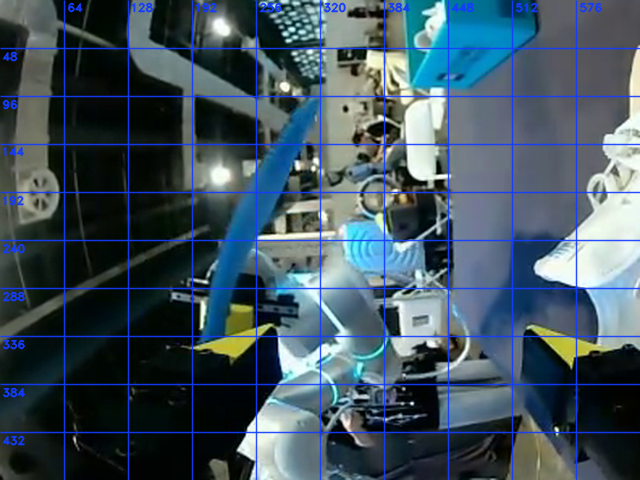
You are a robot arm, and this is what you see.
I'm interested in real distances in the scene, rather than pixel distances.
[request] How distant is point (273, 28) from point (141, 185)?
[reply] 508cm
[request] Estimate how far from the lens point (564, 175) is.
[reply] 34cm
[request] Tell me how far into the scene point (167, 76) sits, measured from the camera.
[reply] 516cm
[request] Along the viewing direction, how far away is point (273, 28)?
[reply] 718cm
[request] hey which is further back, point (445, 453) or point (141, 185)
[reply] point (141, 185)
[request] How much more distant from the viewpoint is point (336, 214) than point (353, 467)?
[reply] 411cm
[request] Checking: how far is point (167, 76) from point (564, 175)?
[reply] 636cm
